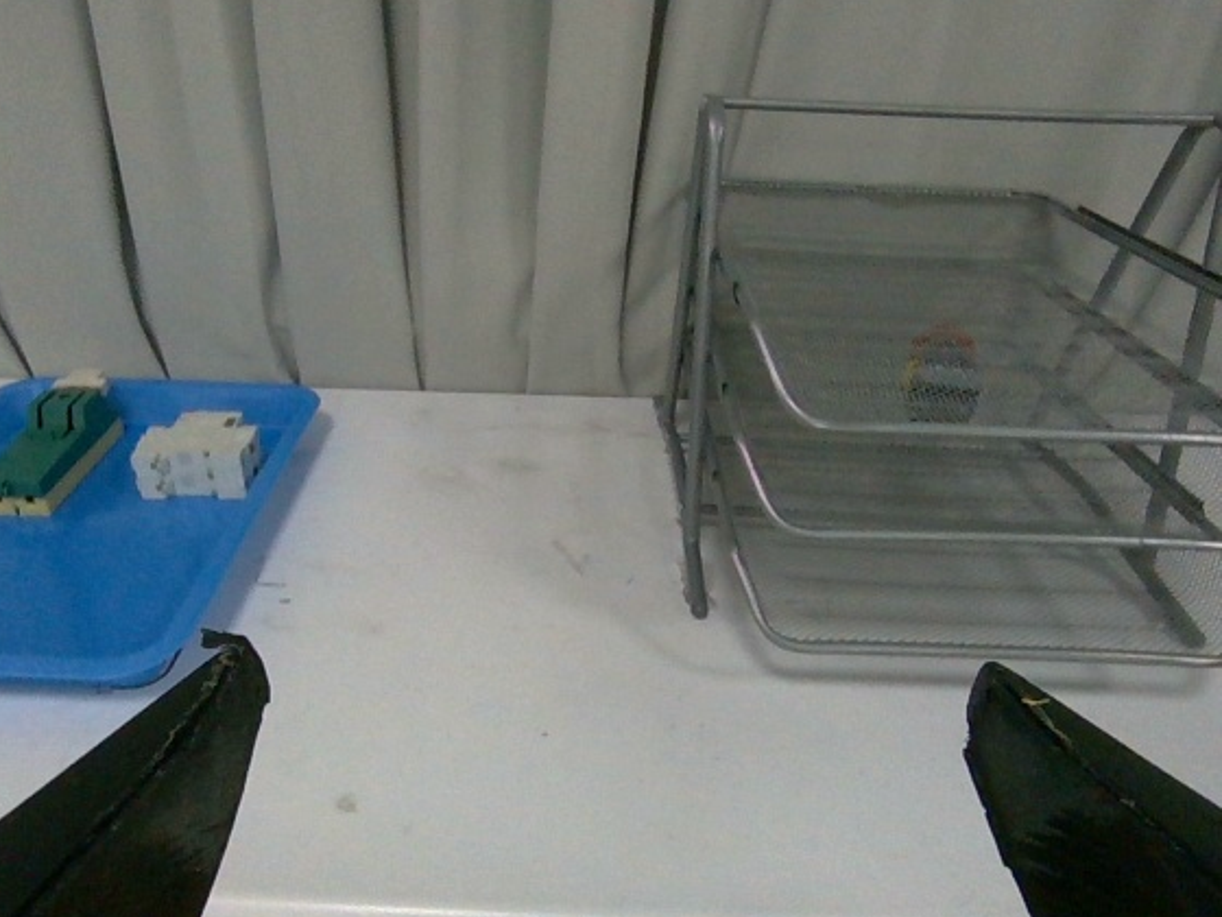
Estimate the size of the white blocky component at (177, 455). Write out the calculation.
True size ≈ 8.4 cm
Edge pixels: (131, 457), (260, 454)
Size in the image = √((260 - 131)² + (457 - 454)²) = 129 px
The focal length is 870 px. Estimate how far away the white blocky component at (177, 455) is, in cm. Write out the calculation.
Depth = focal length × true size / size in the image = 870 × 8.4 / 129 = 56.7 cm
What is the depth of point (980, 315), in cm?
68.3
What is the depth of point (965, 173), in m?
0.62
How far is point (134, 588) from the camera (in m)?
0.52
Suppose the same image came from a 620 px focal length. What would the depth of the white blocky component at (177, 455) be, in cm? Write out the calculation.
Depth = focal length × true size / size in the image = 620 × 8.4 / 129 = 40.4 cm
